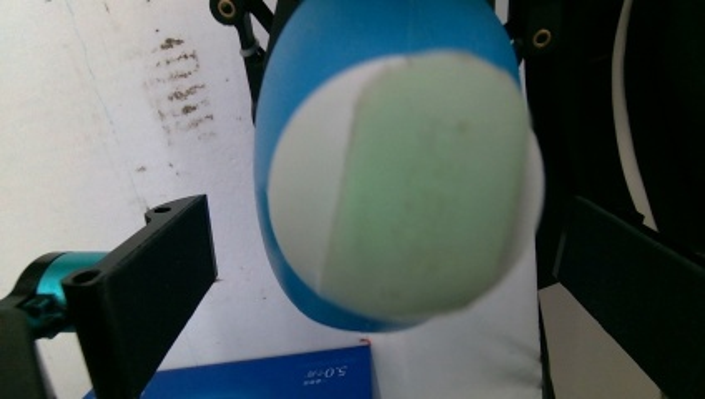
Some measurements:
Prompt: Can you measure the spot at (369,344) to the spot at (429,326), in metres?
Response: 0.053 m

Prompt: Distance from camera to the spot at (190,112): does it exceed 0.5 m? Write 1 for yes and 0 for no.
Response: 0

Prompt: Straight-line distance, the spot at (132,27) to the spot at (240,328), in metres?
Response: 0.243 m

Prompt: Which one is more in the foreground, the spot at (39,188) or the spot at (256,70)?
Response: the spot at (256,70)

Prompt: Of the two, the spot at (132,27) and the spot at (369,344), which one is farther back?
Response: the spot at (369,344)

